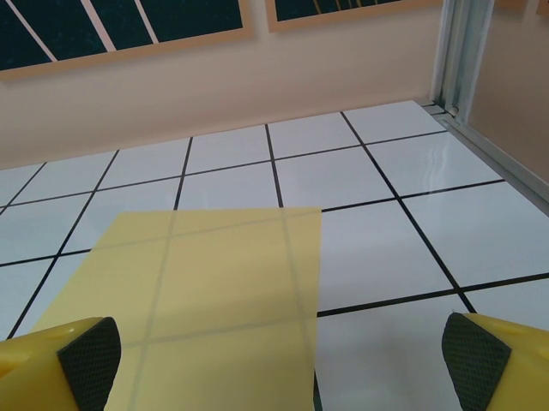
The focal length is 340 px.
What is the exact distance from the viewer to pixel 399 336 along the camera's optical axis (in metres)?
0.194

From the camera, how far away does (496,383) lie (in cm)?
7.2

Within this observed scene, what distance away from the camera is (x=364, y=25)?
1.375 ft

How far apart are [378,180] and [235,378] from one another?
0.213m

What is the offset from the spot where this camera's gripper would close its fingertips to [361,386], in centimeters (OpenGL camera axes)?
(4.4, -5.8, -8.3)

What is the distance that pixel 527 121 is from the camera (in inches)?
13.30

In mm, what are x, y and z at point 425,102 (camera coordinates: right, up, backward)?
(211, 149, -469)

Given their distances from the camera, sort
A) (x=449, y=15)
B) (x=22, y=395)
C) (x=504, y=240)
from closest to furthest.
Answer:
(x=22, y=395), (x=504, y=240), (x=449, y=15)

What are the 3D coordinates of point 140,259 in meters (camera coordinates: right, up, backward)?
(-0.109, -0.041, -0.275)

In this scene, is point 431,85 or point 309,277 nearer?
point 309,277

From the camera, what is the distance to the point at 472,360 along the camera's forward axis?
0.081 metres

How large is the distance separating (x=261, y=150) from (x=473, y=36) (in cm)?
28.9

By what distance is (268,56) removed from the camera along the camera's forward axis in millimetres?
429

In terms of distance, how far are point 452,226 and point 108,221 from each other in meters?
0.302

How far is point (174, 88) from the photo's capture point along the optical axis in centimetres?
44.1

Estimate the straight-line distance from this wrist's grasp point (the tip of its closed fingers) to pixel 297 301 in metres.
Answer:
0.133

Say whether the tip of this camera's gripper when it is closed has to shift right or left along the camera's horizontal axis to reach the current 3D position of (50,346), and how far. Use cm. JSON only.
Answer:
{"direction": "left", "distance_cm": 5.1}

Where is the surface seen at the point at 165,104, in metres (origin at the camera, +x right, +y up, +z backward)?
(-0.145, 0.141, -0.451)

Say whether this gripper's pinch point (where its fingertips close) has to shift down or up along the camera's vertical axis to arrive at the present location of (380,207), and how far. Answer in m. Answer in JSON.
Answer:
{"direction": "up", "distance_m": 0.036}

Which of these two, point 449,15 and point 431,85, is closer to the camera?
point 449,15

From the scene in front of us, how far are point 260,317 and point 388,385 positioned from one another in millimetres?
84

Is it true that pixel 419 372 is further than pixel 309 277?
No

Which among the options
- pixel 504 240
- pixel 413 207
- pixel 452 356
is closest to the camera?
pixel 452 356

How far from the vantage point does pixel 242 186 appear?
0.340 m

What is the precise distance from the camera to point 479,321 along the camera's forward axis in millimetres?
81

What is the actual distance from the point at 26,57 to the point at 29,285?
29.9cm

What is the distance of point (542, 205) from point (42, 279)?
40.3cm
